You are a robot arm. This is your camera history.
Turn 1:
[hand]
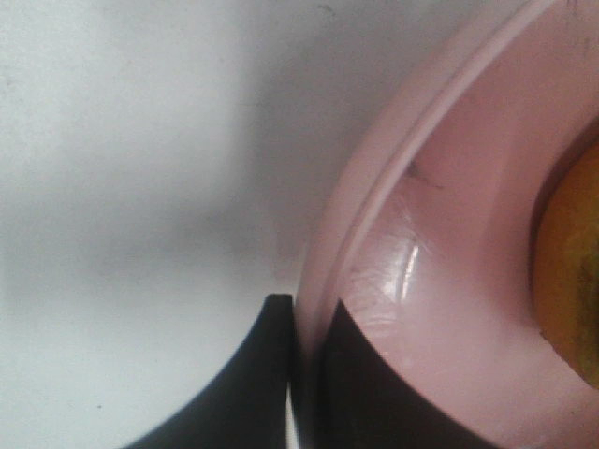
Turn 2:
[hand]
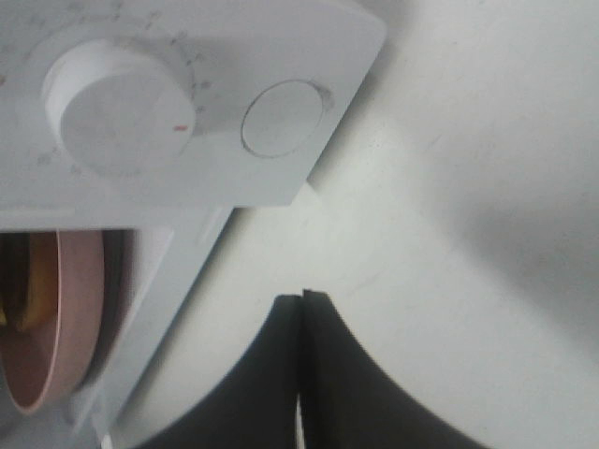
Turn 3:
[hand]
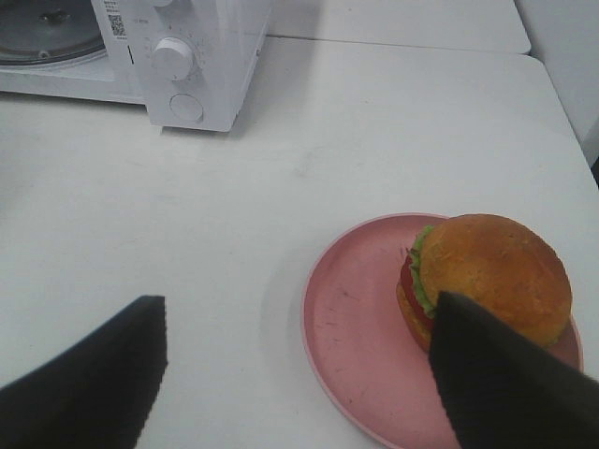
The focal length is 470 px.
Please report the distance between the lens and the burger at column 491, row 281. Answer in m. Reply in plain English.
Measured from the camera, the burger at column 491, row 281 is 0.304 m away.
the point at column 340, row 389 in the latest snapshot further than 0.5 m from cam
no
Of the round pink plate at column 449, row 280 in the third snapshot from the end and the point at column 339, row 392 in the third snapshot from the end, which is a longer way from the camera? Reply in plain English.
Given the round pink plate at column 449, row 280 in the third snapshot from the end and the point at column 339, row 392 in the third snapshot from the end, the farther one from the lens is the round pink plate at column 449, row 280 in the third snapshot from the end.
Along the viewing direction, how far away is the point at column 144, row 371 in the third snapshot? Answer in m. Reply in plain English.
From where the picture was taken, the point at column 144, row 371 in the third snapshot is about 0.103 m away.
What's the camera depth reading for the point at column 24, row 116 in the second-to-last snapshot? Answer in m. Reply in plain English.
The camera sees the point at column 24, row 116 in the second-to-last snapshot at a depth of 0.130 m.
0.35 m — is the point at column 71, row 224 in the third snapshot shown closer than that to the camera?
no
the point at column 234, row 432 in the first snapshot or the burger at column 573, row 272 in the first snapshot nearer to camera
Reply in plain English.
In the depth comparison of the point at column 234, row 432 in the first snapshot and the burger at column 573, row 272 in the first snapshot, the closer one is the point at column 234, row 432 in the first snapshot.
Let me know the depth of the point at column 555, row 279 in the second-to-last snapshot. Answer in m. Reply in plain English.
The distance from the camera to the point at column 555, row 279 in the second-to-last snapshot is 0.151 m.
